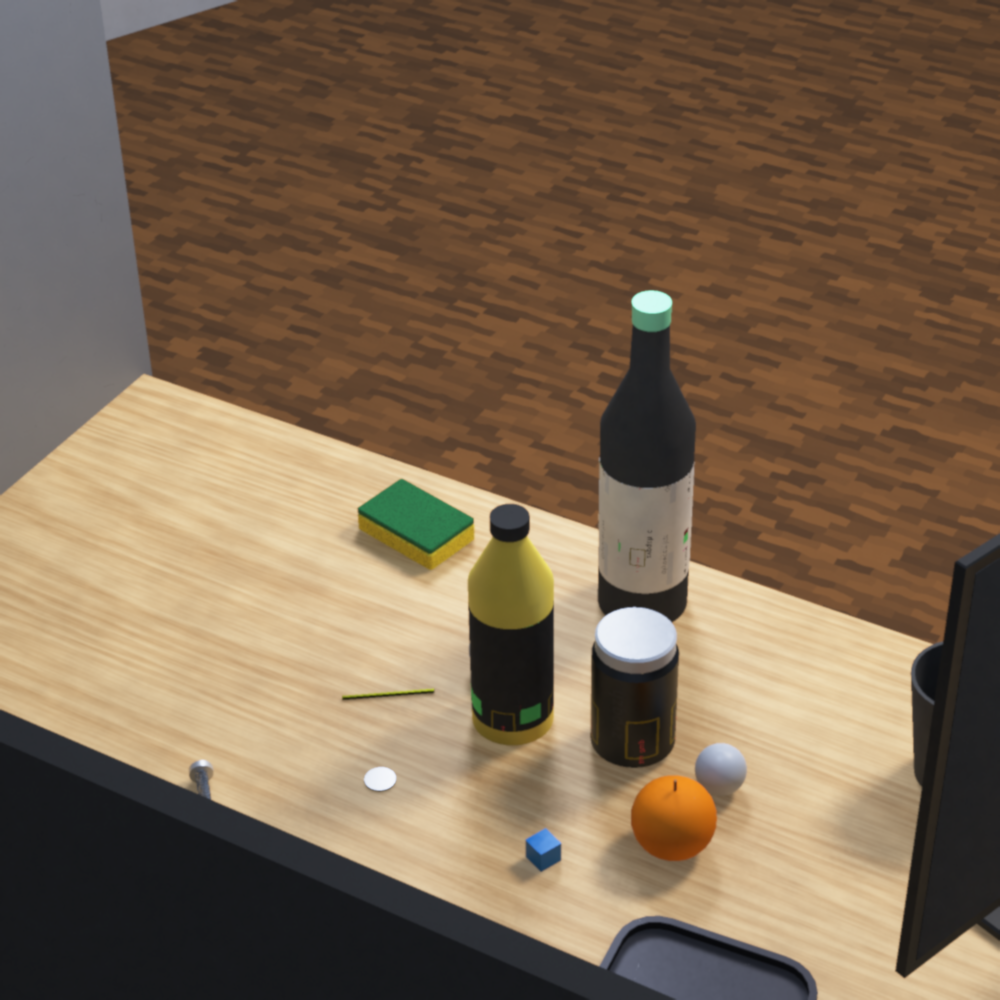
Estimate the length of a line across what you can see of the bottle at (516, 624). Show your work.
Real size ≈ 6.4 cm
Opposite edges: (469, 624), (553, 624)
Size in pixels = 553 - 469 = 84 px
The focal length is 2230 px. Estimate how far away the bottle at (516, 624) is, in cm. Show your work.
Depth = focal length · real size / size in pixels = 2230 · 6.4 / 84 = 169.9 cm
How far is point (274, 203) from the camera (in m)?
3.818
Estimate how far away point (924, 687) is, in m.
1.700
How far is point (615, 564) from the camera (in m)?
1.828
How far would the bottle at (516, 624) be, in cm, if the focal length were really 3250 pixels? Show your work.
Depth = focal length · real size / size in pixels = 3250 · 6.4 / 84 = 247.6 cm
